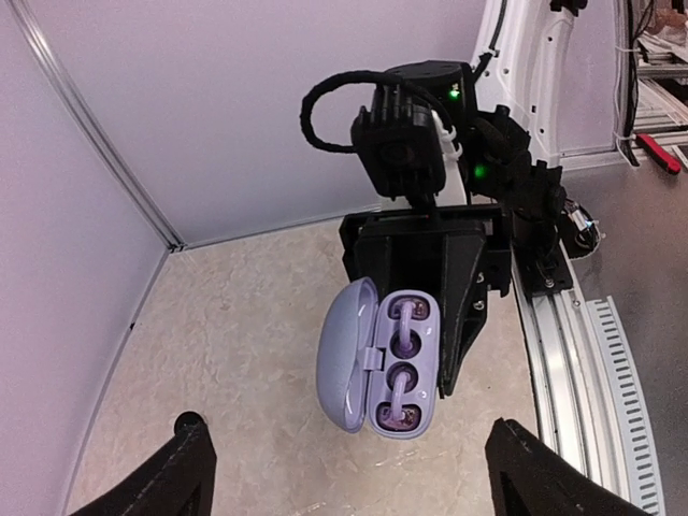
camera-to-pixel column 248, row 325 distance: 591 mm
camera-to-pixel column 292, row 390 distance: 481 mm
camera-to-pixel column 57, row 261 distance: 570 mm
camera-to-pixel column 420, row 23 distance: 503 mm
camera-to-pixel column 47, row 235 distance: 554 mm
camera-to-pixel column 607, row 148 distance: 587 mm
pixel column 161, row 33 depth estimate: 532 mm
